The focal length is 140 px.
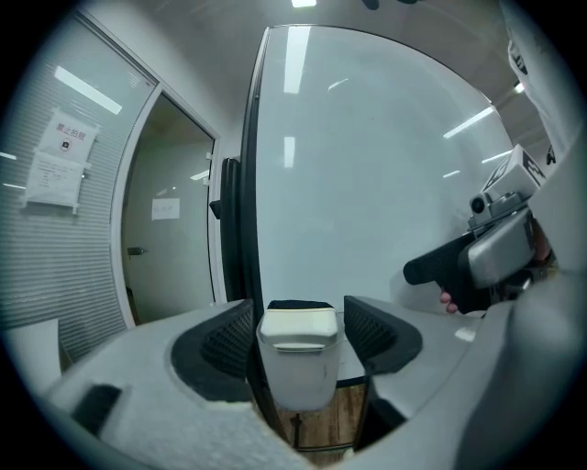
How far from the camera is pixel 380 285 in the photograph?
145mm

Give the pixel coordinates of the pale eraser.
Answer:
(296, 367)

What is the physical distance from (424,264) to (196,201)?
5.720ft

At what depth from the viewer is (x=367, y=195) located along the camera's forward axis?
14.9 cm

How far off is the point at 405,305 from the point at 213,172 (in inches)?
74.42

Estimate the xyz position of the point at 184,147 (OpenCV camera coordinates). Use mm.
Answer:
(-1134, -887, 1045)

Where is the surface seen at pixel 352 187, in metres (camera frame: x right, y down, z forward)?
(0.065, -0.054, 0.149)

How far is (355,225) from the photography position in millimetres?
148

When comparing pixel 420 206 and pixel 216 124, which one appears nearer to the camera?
pixel 420 206

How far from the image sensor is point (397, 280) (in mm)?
144

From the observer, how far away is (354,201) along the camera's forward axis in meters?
0.149

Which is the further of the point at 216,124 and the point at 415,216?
the point at 216,124

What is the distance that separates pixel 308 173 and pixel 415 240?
0.516 feet

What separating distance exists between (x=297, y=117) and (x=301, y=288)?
0.216 m

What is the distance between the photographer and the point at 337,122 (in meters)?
0.151

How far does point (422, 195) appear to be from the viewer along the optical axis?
145 millimetres

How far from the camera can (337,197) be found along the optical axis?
150 mm
